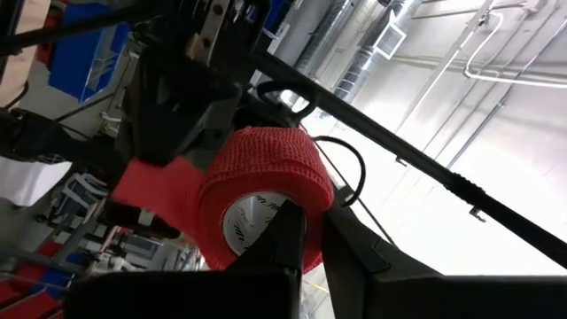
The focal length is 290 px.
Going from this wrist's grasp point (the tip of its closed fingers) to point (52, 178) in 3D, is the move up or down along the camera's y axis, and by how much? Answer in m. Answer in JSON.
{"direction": "down", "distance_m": 0.090}

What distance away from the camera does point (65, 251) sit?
2.978 meters

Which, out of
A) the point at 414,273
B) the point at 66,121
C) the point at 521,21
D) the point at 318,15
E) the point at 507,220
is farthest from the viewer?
the point at 318,15

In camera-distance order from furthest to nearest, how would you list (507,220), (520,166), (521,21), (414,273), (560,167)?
(521,21) → (520,166) → (560,167) → (507,220) → (414,273)

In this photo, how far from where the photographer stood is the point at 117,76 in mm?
4053

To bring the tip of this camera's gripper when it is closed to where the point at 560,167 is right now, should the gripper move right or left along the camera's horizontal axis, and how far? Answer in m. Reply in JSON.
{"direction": "right", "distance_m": 1.783}

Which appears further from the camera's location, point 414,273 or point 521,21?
point 521,21

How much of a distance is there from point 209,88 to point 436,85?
3313 millimetres

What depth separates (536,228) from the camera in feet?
2.022

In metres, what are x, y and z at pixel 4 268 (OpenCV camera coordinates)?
(-2.656, 1.015, 2.688)

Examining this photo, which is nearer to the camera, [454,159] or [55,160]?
[55,160]

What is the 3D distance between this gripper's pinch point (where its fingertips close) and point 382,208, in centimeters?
302.0

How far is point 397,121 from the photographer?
129.38 inches

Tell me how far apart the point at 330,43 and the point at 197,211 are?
514.1cm

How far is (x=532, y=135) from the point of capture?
6.710 ft

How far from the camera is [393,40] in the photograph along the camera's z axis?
3.584 m

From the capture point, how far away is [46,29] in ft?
1.514

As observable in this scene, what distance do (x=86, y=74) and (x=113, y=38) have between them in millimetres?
345

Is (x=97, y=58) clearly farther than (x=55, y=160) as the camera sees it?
Yes

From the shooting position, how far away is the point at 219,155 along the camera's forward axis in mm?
109

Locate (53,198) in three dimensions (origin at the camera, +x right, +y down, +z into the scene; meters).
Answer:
(-2.518, 0.403, 3.073)

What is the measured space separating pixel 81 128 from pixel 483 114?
451.6 centimetres

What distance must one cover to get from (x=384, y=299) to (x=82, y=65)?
2091 mm

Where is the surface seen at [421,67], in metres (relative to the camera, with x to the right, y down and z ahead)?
(1.564, -1.068, 3.254)

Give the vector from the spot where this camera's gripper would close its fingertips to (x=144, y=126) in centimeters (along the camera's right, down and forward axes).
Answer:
(-7.0, -3.3, 1.2)

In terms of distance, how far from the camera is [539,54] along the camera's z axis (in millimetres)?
2190

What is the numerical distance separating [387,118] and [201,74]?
11.657 ft
